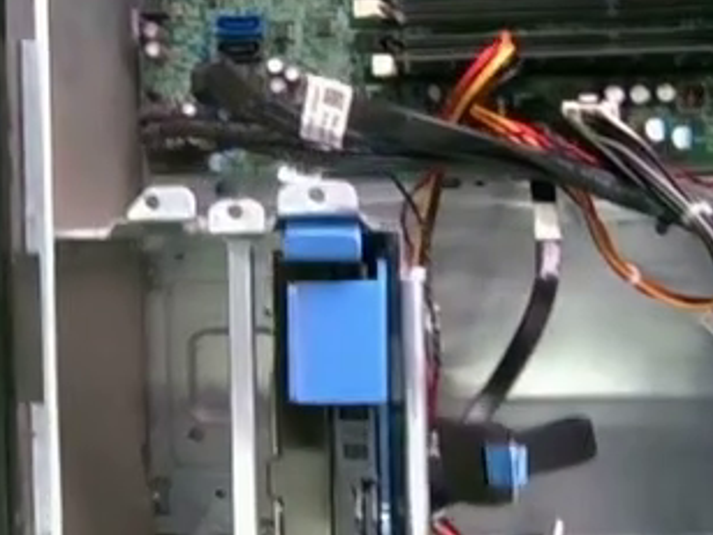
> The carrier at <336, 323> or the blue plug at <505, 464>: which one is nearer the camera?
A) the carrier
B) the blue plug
B
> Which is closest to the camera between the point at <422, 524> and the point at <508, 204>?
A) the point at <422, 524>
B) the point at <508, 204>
A
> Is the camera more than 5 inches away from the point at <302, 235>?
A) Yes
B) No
A
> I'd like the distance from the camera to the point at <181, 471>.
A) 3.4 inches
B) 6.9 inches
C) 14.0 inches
C
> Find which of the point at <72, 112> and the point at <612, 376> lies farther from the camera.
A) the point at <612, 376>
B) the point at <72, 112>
A
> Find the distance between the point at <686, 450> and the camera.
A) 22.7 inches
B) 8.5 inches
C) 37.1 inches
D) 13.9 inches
D
